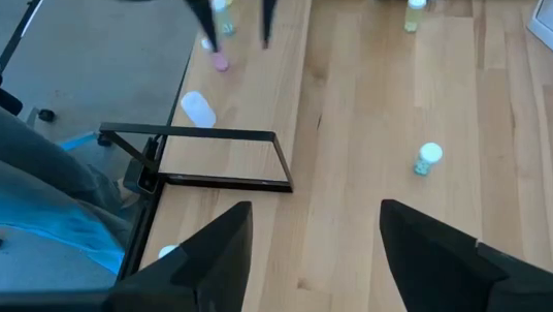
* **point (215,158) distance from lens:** 19.4 inches
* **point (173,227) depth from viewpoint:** 20.2 inches
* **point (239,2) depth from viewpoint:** 24.1 inches
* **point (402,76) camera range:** 21.4 inches
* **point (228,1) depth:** 24.0 inches
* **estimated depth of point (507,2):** 22.2 inches
